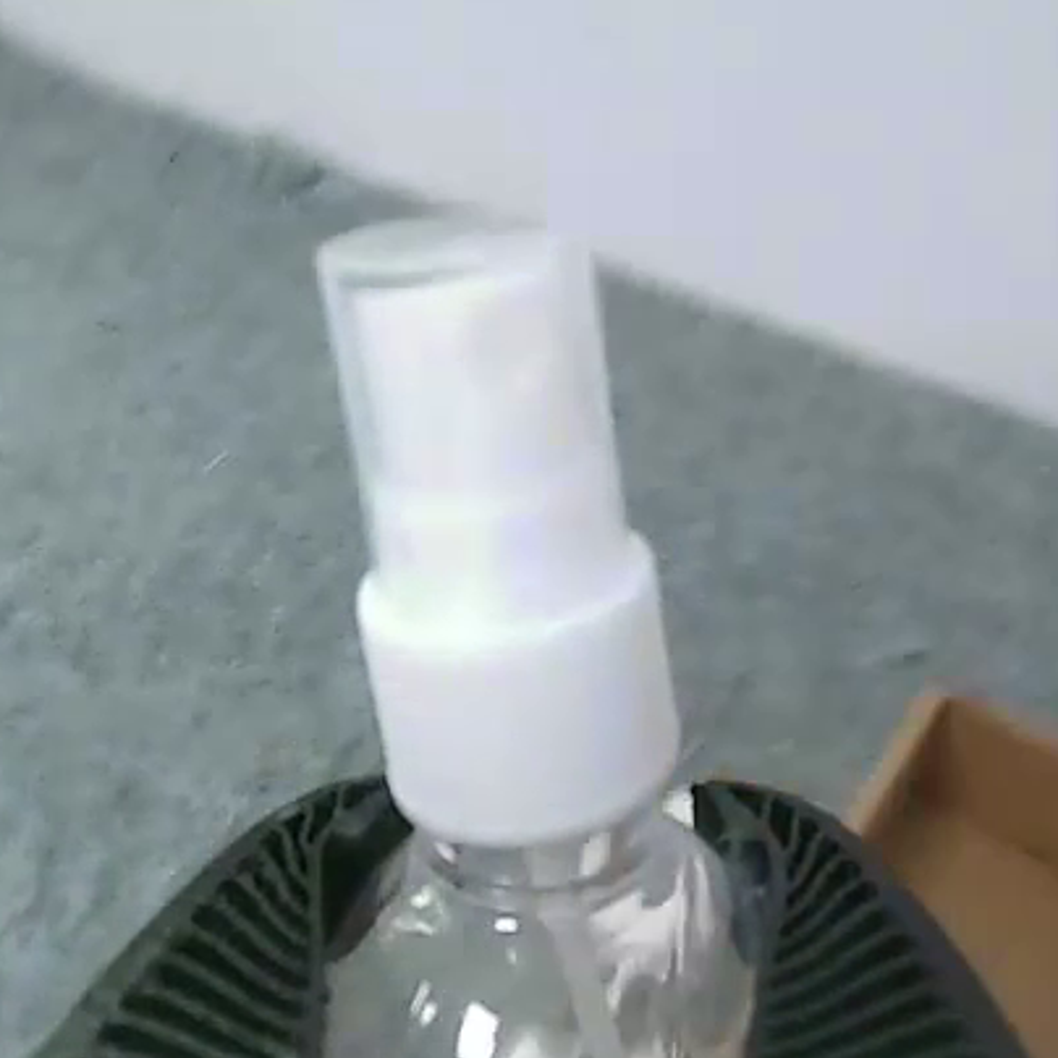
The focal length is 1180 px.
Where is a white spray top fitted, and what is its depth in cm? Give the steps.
Position in the image: (511, 624)
Endpoints: (369, 548), (620, 510)
Size in the image = sqrt((620 - 369)^2 + (548 - 510)^2) = 254 px
Real size: about 2.1 cm
Depth = focal length * real size / size in the image = 1180 * 2.1 / 254 = 9.8 cm
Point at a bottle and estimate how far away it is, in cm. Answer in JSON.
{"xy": [540, 983], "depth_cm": 10.6}
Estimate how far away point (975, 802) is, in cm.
40.5
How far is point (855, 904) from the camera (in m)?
0.101
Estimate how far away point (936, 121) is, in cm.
46.0
